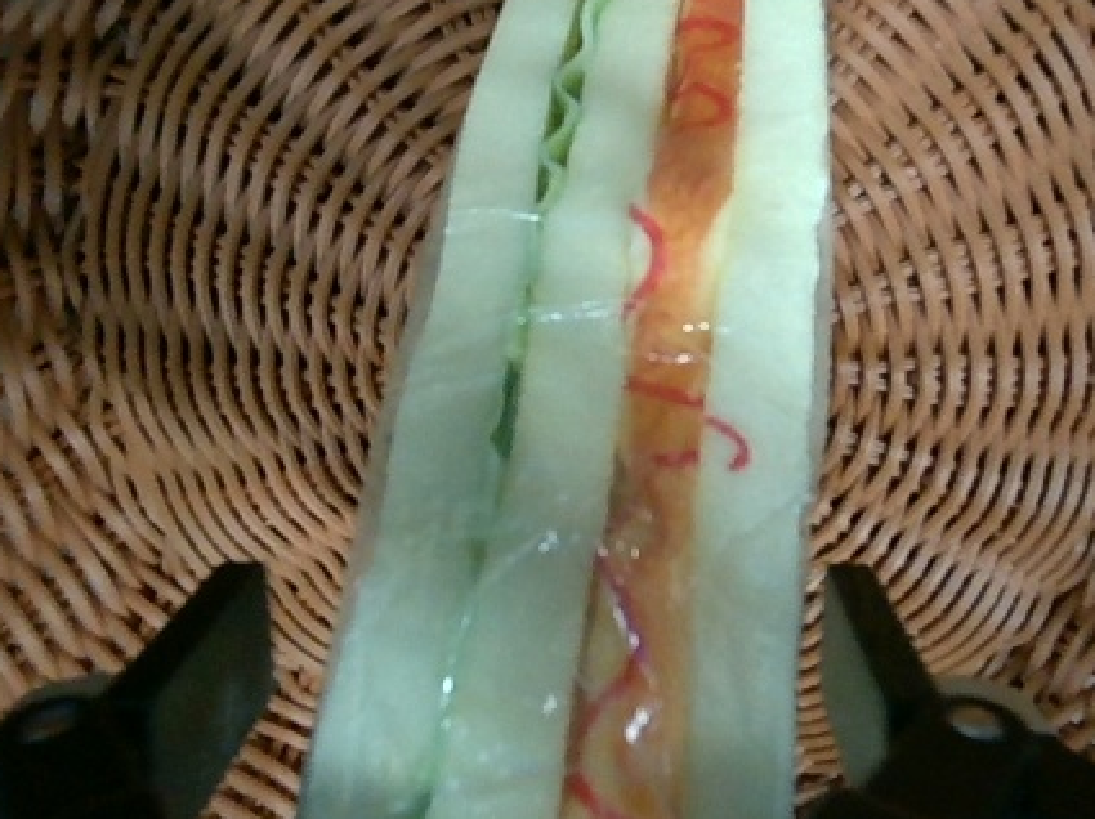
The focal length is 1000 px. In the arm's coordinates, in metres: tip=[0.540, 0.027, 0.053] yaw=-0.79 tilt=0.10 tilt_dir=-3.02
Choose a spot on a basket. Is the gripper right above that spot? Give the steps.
Basket: pixel (81, 145)
Going straight down, the gripper lands at: (577, 476)
Gap right in the image ≈ -0.095 m
Gap up in the image ≈ 0.067 m
Image right, in the arm's axes = (cos(yaw), sin(yaw)) = (cos(-0.79), sin(-0.79)) = (0.704, -0.710)
Image up, in the arm's axes = (-sin(yaw), cos(yaw)) = (0.710, 0.704)
Move = gap right × image right + gap up × image up = -0.095 × (0.704, -0.710) + 0.067 × (0.710, 0.704) = (-0.019, 0.115) m
New position = tip + move = (0.540, 0.027) + (-0.019, 0.115) = (0.521, 0.142) m
Distance to move = √((-0.019)² + 0.115²) = 0.117 m
Lined up (within 0.02 m)? 0.117 ≥ 0.02, so no
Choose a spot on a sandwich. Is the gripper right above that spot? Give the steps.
Sandwich: pixel (596, 405)
Going straight down, the gripper lands at: (577, 476)
Gap right in the image ≈ 0.010 m
Gap up in the image ≈ 0.046 m
Image right, in the arm's axes = (cos(yaw), sin(yaw)) = (cos(-0.79), sin(-0.79)) = (0.704, -0.710)
Image up, in the arm's axes = (-sin(yaw), cos(yaw)) = (0.710, 0.704)
Move = gap right × image right + gap up × image up = 0.010 × (0.704, -0.710) + 0.046 × (0.710, 0.704) = (0.040, 0.025) m
New position = tip + move = (0.540, 0.027) + (0.040, 0.025) = (0.580, 0.052) m
Distance to move = √(0.040² + 0.025²) = 0.047 m
Lined up (within 0.02 m)? 0.047 ≥ 0.02, so no
